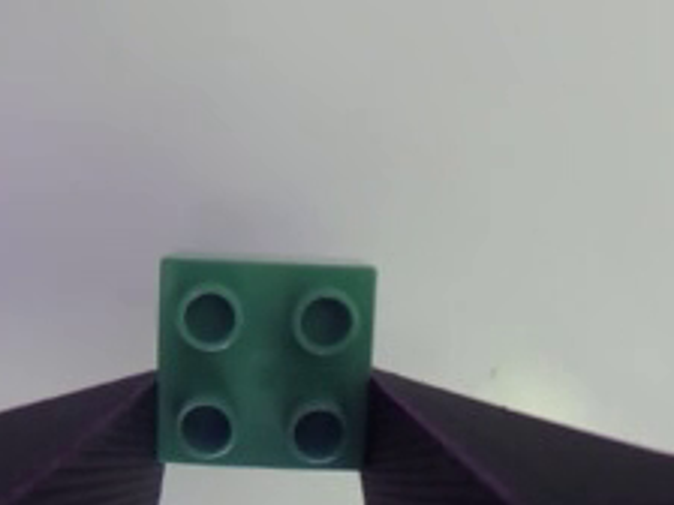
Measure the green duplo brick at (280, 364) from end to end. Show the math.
True size ≈ 3.2 cm
Endpoints: (156, 359), (370, 368)
Size in the image = √((370 - 156)² + (368 - 359)²) = 214 px
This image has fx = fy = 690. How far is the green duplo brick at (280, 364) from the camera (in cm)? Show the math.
Depth = focal length × true size / size in the image = 690 × 3.2 / 214 = 10.3 cm
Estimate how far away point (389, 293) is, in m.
0.16
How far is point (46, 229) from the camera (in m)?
0.15
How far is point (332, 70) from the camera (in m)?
0.16
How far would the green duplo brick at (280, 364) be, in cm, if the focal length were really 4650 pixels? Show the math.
Depth = focal length × true size / size in the image = 4650 × 3.2 / 214 = 69.5 cm
